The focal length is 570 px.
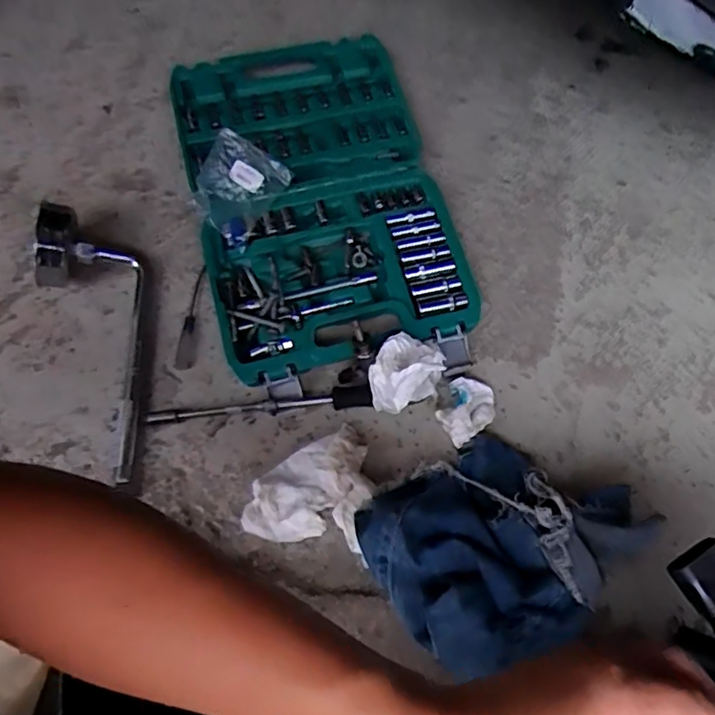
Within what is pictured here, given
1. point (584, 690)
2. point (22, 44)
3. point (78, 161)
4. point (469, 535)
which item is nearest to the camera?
point (584, 690)

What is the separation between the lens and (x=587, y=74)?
69.3 cm

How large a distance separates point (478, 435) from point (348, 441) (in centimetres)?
11.7

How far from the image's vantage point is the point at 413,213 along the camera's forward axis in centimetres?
60.0

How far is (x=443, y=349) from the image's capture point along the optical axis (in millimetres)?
541

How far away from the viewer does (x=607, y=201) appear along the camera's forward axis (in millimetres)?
629

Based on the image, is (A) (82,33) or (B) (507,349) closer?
(B) (507,349)

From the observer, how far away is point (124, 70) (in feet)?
2.299

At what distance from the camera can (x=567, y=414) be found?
532 mm

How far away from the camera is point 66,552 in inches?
9.53

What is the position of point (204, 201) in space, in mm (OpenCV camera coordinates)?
(-146, -151, 576)

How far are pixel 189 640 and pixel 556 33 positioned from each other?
797 mm

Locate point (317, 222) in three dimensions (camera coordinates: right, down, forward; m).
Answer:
(-0.039, -0.138, 0.599)

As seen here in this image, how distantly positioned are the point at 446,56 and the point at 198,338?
17.42 inches

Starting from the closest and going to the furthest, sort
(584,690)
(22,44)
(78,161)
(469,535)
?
(584,690)
(469,535)
(78,161)
(22,44)

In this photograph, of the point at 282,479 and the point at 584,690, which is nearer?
the point at 584,690

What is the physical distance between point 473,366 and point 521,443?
0.086 metres

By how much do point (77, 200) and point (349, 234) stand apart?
289 millimetres

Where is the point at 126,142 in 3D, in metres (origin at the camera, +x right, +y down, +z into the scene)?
(-0.248, -0.233, 0.654)

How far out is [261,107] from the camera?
657 millimetres

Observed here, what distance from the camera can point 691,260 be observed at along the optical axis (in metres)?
0.597

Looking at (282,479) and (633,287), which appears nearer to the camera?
(282,479)

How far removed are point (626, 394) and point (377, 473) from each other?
253mm
